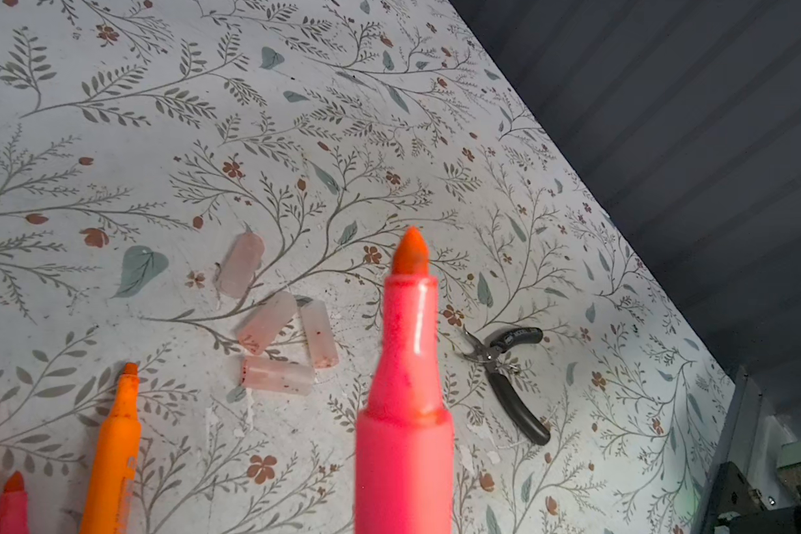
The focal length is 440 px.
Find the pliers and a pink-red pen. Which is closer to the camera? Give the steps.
Pliers: at (518, 336), depth ≈ 34.6 cm
Pink-red pen: at (391, 463), depth ≈ 5.8 cm
Comparison: 5.8 < 34.6
Closer to the camera: pink-red pen
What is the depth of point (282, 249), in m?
0.275
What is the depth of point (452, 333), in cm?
32.1
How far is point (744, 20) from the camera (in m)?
0.478
